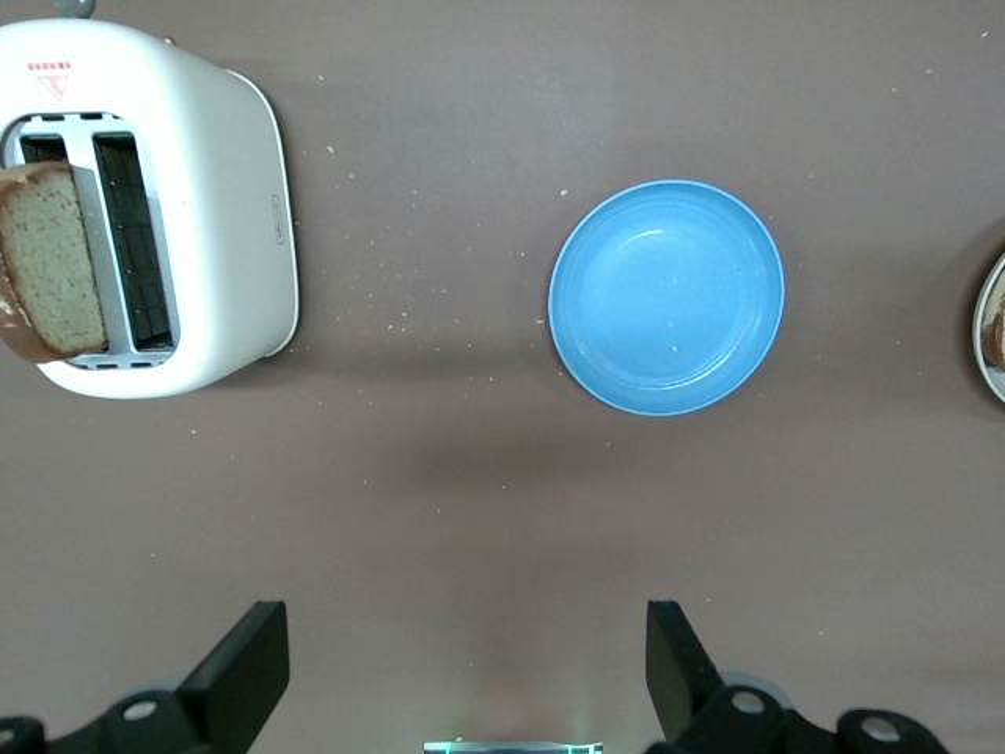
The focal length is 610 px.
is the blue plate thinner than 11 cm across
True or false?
false
